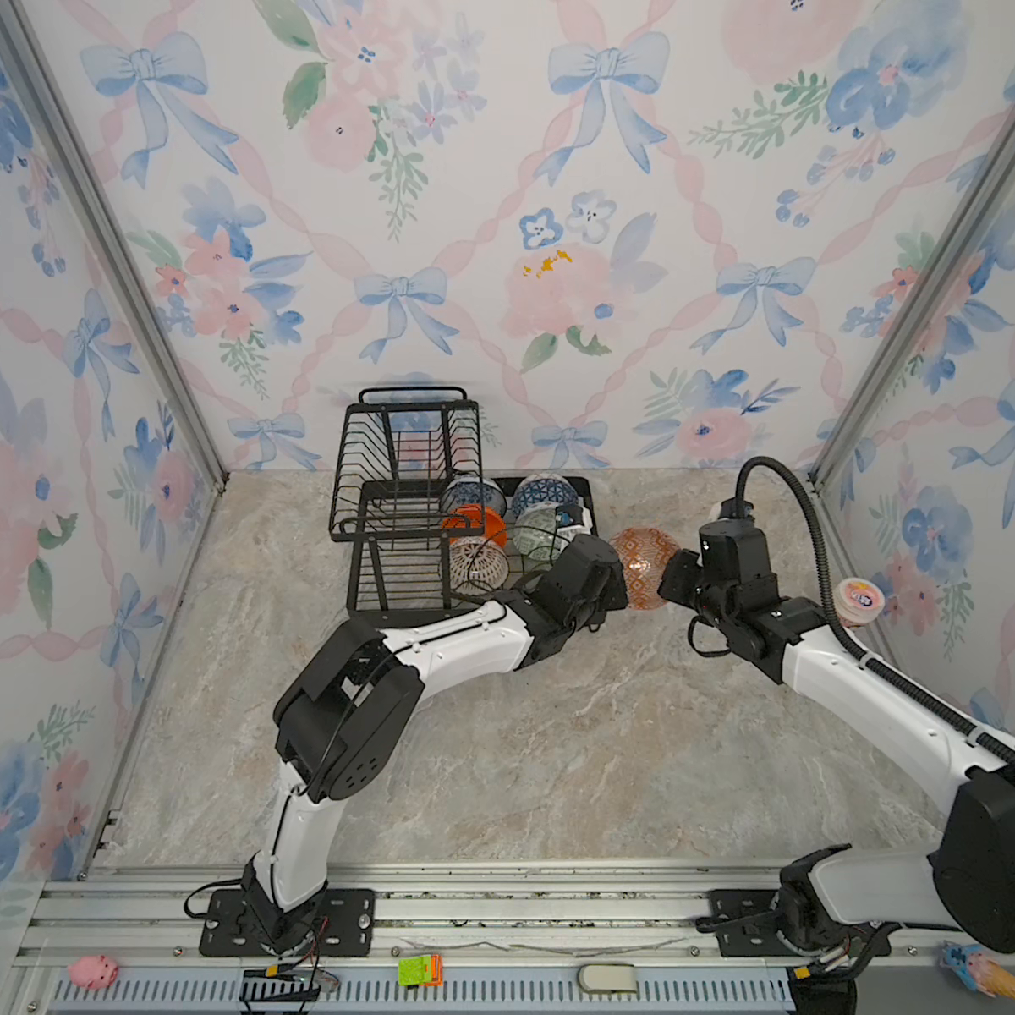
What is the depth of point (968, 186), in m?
0.85
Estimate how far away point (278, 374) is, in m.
1.09
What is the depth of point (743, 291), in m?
0.98
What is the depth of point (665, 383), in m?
1.11
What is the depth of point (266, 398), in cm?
113.1
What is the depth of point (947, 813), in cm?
44.3
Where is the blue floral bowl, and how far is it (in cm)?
(469, 490), 112.0 cm
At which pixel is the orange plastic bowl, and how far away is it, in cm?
(467, 522), 80.8 cm
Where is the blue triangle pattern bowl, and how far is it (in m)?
(543, 487), 1.126 m
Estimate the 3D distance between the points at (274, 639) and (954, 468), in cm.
105.5
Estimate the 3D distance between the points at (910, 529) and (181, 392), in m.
1.23
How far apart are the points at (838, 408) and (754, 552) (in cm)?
65.9
